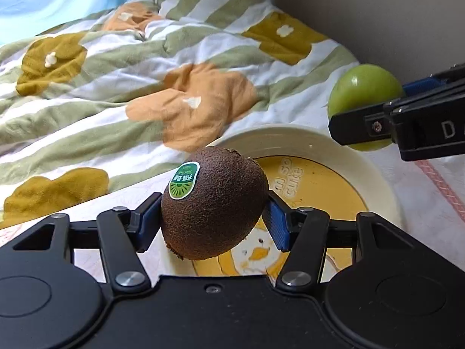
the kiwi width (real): 4.5 cm
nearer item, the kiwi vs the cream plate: The kiwi
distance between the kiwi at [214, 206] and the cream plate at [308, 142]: 17.4 cm
